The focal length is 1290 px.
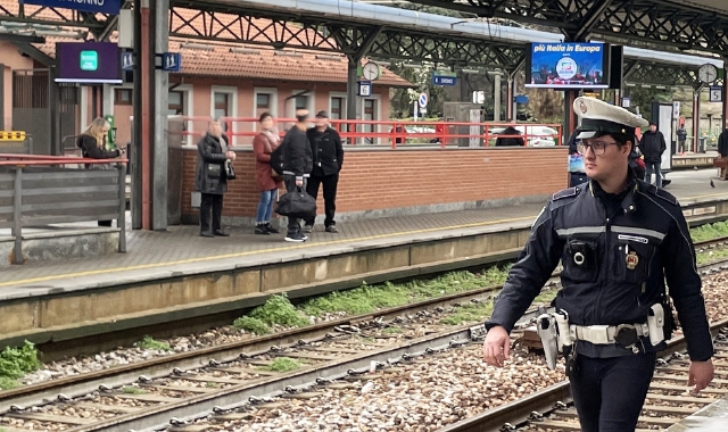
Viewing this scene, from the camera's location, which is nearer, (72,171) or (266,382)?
(266,382)

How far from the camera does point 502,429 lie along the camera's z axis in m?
8.22

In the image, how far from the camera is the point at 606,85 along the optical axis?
24.9m

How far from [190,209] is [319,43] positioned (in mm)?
21616

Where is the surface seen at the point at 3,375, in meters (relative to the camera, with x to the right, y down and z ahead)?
(-2.77, 1.23, 9.89)

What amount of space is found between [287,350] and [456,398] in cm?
292

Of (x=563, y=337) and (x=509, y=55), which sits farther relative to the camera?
(x=509, y=55)

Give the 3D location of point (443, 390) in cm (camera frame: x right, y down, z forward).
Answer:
(57, 126, 930)

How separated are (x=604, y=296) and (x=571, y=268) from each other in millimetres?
152

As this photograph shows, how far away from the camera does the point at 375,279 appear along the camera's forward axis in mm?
15305

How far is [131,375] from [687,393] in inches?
167

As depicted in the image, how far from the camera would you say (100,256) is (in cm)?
1382

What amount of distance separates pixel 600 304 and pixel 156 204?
12727mm

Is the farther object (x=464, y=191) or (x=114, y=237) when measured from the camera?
(x=464, y=191)

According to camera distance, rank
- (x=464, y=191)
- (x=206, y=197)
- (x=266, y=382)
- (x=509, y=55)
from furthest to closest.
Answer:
1. (x=509, y=55)
2. (x=464, y=191)
3. (x=206, y=197)
4. (x=266, y=382)

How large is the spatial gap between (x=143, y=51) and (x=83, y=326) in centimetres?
654

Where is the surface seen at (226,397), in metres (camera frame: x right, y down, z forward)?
(-0.95, 1.26, 8.95)

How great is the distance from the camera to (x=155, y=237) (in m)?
16.2

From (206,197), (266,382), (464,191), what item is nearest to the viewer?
(266,382)

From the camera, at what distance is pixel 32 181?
1267cm

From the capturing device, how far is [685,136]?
5916 centimetres

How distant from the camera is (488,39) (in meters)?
40.1

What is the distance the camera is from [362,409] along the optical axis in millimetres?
8633
